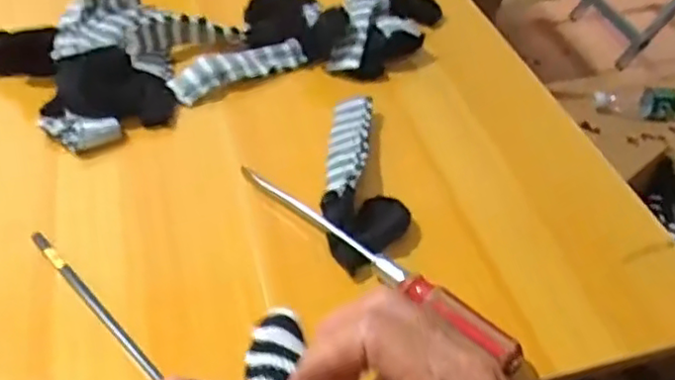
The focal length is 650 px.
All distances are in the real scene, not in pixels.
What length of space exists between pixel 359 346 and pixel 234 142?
0.321 metres

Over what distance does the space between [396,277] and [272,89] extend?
0.245 metres

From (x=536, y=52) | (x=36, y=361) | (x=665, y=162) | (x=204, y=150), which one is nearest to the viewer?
(x=36, y=361)

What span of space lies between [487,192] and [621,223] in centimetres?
9.9

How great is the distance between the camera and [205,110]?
1.844ft

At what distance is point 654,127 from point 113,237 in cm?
125.3

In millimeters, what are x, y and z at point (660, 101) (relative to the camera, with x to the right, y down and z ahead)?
(682, -187, 1363)

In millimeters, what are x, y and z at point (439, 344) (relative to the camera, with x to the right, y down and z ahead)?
(40, 60, 250)

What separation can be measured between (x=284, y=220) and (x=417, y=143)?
0.142m

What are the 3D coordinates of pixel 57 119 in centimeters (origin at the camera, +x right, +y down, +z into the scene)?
(-22.9, -5.8, 53.0)

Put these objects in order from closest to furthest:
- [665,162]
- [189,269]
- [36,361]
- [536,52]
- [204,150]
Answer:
[36,361] < [189,269] < [204,150] < [665,162] < [536,52]

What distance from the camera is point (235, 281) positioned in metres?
0.434

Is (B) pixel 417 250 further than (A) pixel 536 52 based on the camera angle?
No

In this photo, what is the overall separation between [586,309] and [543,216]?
0.249 ft

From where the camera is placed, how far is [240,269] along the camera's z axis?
1.444 feet

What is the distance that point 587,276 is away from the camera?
44.7 cm

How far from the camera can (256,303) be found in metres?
0.424

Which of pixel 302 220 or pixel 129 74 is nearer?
pixel 302 220

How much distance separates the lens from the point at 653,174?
3.331ft

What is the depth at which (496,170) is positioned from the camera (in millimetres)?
509

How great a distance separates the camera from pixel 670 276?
0.451 metres

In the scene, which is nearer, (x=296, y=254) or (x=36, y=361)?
(x=36, y=361)

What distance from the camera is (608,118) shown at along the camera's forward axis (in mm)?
1389
